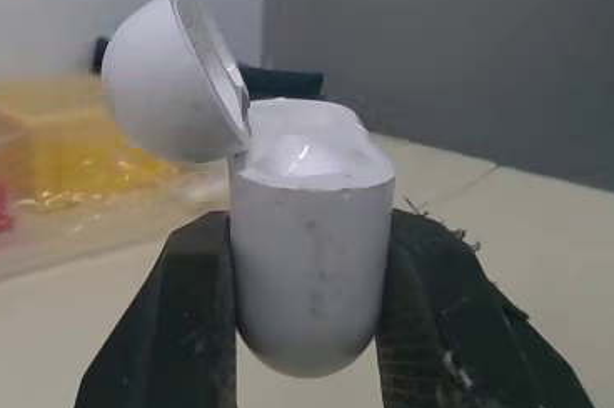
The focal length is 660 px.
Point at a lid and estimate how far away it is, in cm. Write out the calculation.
Pixel: (176, 90)
Edges: (135, 12), (210, 161)
Span in the image = √((210 − 135)² + (161 − 12)²) = 167 px
Real span ≈ 2.0 cm
Depth = focal length × real span / span in the image = 660 × 2.0 / 167 = 7.9 cm
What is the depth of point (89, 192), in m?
0.487
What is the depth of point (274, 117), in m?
0.084
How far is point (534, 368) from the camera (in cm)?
6.3
